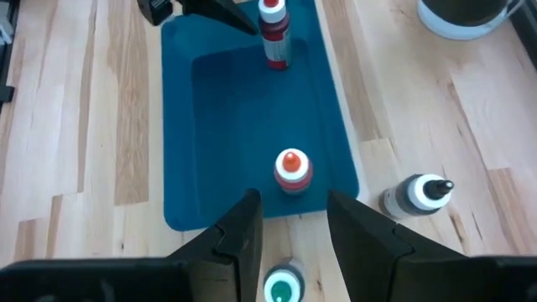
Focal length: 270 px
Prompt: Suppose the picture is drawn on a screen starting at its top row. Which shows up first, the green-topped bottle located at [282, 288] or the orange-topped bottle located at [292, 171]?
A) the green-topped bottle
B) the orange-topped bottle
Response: B

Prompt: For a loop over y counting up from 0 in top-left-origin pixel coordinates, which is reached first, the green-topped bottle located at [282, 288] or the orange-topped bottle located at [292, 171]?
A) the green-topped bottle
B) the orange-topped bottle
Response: B

